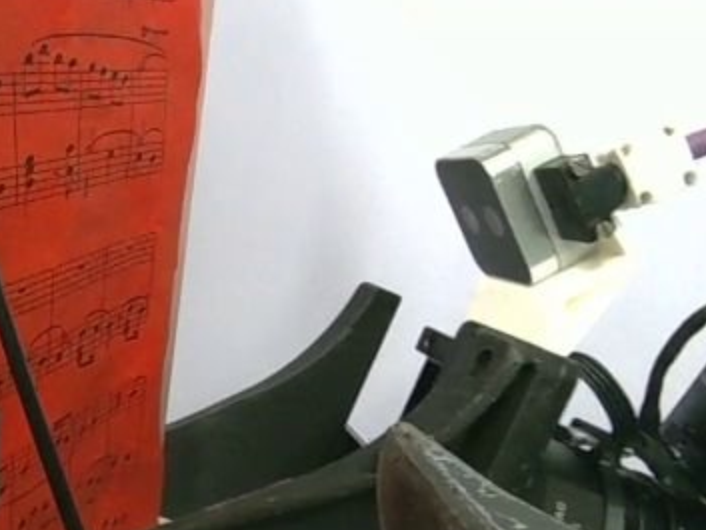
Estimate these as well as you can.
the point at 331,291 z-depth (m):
0.671
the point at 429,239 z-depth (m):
0.649
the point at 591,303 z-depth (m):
0.257
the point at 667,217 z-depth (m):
0.618
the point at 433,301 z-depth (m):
0.658
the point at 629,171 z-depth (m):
0.246
